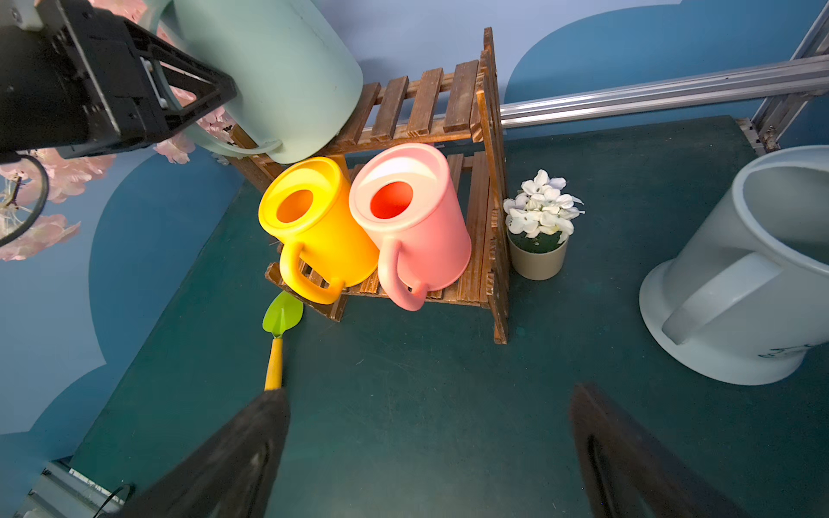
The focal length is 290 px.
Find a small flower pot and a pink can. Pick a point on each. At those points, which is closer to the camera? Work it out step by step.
Small flower pot: pixel (536, 266), depth ≈ 42.1 cm
Pink can: pixel (410, 187), depth ≈ 26.5 cm
Comparison: 26.5 < 42.1
Closer to the camera: pink can
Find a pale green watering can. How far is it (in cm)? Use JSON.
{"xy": [272, 42], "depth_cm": 24.4}
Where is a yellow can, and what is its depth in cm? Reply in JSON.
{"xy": [306, 216], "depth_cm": 27.9}
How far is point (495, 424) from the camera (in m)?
0.37
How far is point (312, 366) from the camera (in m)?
0.50
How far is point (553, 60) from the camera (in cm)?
48.8
